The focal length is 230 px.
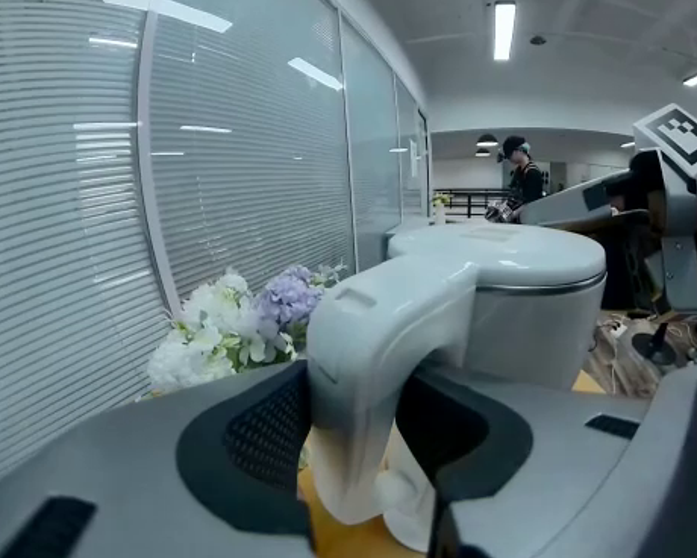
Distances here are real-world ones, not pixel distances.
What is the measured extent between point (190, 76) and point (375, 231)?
138.1cm

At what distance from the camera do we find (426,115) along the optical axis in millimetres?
2788

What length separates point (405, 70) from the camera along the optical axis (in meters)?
1.820

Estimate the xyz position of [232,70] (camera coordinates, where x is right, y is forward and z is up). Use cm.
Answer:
(-37.4, 50.2, 65.2)

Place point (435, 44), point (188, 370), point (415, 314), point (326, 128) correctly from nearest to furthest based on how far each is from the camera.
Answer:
point (415, 314) → point (188, 370) → point (326, 128) → point (435, 44)

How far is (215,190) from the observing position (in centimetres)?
58.8

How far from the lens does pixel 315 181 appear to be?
0.976 metres

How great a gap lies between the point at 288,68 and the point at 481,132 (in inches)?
145.88

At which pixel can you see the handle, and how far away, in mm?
(379,335), 67 mm

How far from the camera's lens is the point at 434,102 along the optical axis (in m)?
2.800

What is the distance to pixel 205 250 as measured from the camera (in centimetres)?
59.9

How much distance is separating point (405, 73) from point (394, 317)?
2877 mm

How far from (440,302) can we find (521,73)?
4.272 meters

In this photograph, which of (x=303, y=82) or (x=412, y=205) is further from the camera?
(x=412, y=205)

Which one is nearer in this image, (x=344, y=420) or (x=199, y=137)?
(x=344, y=420)

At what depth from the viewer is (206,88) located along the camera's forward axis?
46.2cm

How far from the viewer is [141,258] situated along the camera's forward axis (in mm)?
443

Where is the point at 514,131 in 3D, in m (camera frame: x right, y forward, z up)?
(2.662, 2.695, 2.267)
